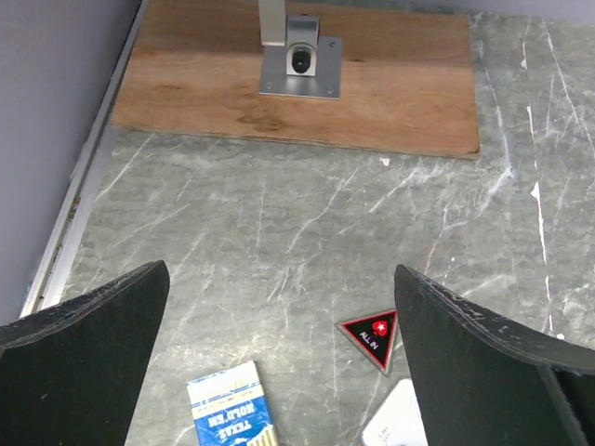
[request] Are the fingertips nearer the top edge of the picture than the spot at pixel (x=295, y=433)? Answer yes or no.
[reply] Yes
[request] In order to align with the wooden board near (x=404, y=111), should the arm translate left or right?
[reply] right
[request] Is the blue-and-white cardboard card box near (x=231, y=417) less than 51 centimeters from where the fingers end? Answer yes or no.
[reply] Yes
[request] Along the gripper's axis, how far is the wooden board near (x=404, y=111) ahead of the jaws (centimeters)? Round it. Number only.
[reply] 34
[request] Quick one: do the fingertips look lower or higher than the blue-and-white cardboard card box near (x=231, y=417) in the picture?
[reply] Higher
